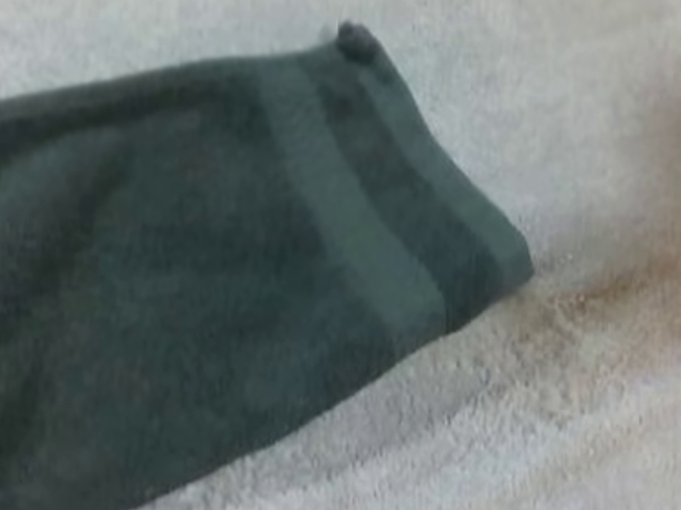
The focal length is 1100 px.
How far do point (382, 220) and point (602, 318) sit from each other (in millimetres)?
127

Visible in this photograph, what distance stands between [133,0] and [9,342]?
0.160 metres

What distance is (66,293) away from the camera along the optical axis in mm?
416

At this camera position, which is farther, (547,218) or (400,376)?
(547,218)

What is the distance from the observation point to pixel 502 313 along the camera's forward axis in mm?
507

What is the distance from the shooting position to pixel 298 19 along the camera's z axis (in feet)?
1.698

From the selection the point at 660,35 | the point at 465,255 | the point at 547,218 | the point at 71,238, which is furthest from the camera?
the point at 660,35

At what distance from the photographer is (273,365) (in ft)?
1.440

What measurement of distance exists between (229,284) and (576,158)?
0.706ft

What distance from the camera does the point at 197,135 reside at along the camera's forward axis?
0.466 meters

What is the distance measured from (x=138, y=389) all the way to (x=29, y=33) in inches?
5.84

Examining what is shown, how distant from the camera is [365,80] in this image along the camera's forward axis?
520mm

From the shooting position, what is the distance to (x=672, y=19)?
2.131 ft

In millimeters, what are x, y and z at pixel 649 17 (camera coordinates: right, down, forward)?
(178, -138, 639)

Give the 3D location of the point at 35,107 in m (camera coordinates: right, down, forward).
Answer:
(-0.115, -0.055, 0.437)

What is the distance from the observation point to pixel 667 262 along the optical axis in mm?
570

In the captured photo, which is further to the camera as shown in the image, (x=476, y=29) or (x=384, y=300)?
(x=476, y=29)

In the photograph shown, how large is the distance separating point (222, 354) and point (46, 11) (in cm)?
15.4

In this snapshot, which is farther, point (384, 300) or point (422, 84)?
point (422, 84)

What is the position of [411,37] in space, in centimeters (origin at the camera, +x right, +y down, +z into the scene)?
(3.5, -10.6, 54.6)

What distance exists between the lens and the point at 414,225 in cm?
49.3

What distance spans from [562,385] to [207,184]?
0.186 metres

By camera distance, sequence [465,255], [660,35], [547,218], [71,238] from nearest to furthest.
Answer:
[71,238]
[465,255]
[547,218]
[660,35]
